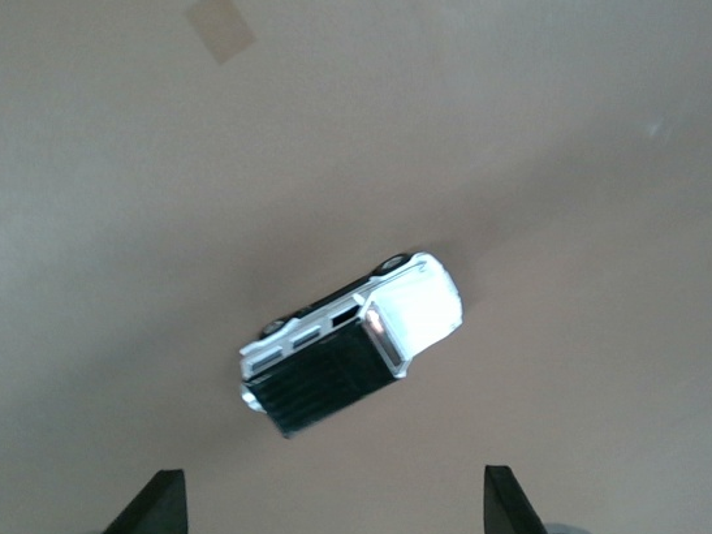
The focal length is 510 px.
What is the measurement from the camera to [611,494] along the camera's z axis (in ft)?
1.189

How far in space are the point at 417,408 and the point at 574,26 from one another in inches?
9.58

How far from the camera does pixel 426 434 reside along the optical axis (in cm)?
33.7

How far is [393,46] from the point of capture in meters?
0.268

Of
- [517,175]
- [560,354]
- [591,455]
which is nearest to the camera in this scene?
[517,175]

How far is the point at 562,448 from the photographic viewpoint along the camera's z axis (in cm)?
34.8

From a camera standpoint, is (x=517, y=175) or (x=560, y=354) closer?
(x=517, y=175)

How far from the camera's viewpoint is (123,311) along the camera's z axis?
29.9 centimetres

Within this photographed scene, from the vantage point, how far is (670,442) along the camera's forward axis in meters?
0.353

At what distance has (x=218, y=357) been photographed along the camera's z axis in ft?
1.022

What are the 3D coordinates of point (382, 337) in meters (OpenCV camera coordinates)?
(0.014, 0.038, 0.271)

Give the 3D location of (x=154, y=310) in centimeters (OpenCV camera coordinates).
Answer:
(-11.9, 2.6, 30.0)

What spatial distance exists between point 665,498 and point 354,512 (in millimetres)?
237

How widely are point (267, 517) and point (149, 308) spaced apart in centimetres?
17.0

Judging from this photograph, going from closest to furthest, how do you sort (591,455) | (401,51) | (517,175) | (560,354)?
1. (401,51)
2. (517,175)
3. (560,354)
4. (591,455)

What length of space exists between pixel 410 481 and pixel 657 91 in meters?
0.290

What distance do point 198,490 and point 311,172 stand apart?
22.6 cm

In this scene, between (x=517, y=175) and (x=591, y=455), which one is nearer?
(x=517, y=175)

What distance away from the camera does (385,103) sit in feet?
0.904

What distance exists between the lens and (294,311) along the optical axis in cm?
30.8

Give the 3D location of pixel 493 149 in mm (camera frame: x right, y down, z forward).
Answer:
(78, -67, 286)

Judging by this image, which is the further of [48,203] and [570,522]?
[570,522]

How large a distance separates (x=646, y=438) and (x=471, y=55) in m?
0.289
